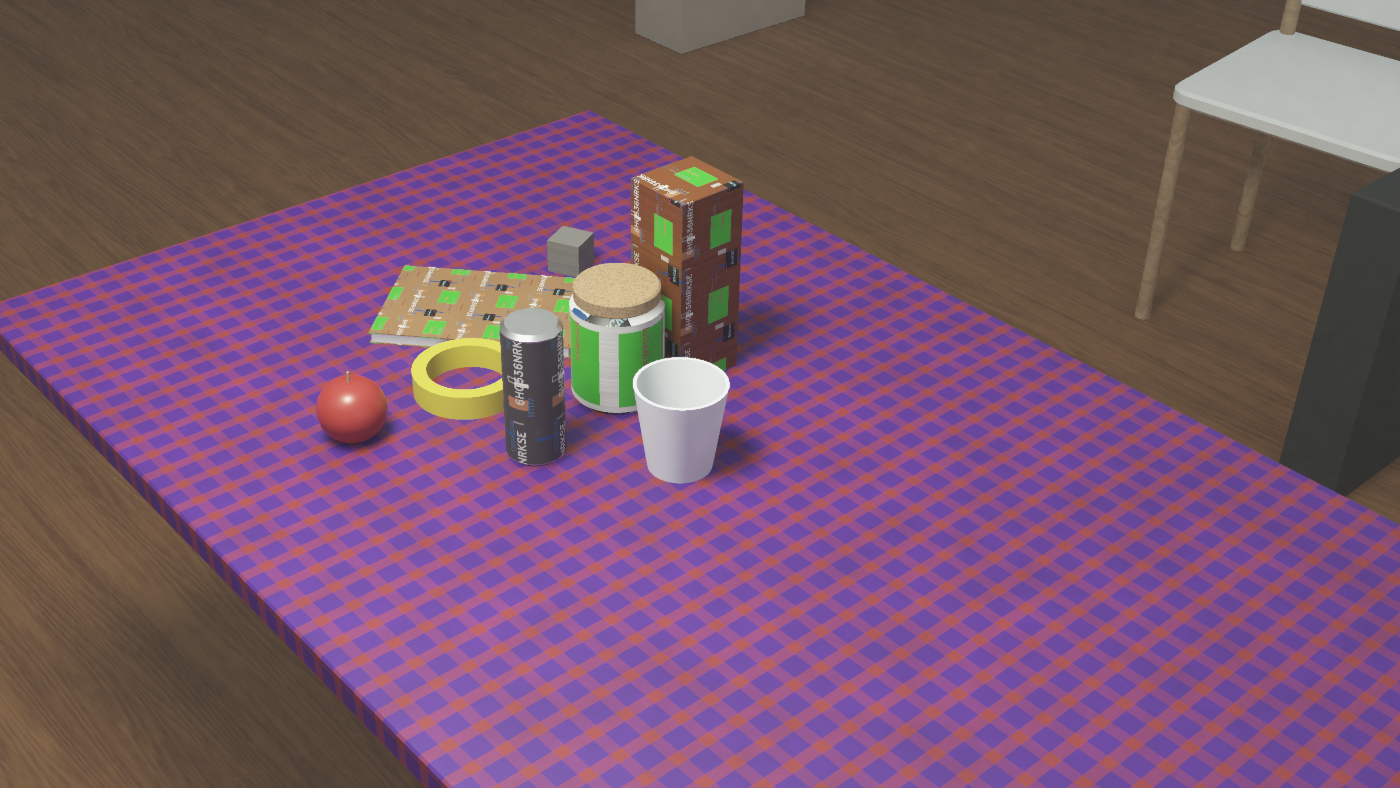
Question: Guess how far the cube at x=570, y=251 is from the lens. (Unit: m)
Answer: roughly 1.68 m

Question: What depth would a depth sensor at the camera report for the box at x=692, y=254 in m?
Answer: roughly 1.45 m

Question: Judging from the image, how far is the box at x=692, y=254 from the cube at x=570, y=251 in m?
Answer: roughly 0.27 m

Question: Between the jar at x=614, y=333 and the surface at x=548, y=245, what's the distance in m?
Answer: roughly 0.29 m

